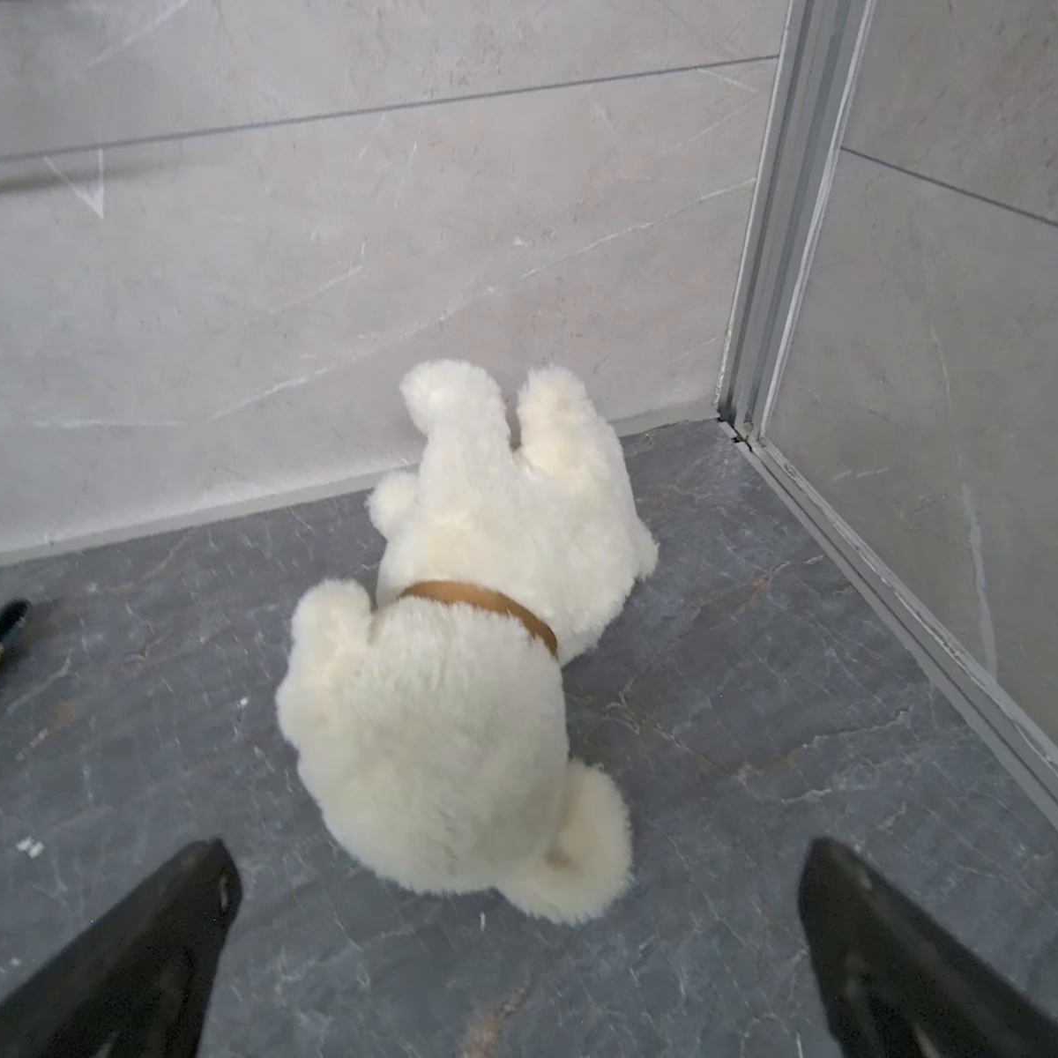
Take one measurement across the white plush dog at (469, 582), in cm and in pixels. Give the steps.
Actual size ≈ 22.0 cm
Edge pixels: (444, 895), (487, 371)
Size in pixels = √((487 − 444)² + (895 − 371)²) = 526 px
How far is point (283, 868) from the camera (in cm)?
27.0
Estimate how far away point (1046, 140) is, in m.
0.287
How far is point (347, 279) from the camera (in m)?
0.392
